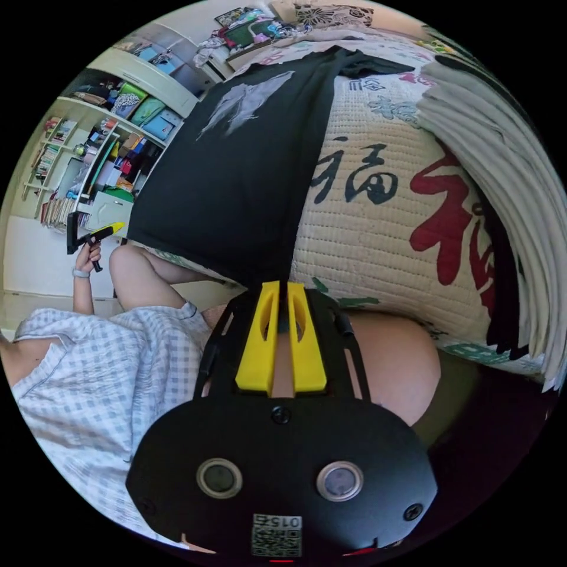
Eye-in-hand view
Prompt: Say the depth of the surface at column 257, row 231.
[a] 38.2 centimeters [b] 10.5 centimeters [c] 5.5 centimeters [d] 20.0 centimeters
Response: d

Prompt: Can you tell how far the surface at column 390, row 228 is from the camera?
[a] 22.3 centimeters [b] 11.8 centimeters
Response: b

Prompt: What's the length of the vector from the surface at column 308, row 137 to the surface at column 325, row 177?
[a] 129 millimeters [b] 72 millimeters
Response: b

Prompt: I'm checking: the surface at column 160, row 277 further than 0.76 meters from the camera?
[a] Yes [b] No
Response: b

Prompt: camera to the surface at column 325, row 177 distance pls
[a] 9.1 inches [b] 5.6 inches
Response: b

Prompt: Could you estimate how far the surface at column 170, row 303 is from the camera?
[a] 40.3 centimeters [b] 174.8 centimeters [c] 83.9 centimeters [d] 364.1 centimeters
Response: a

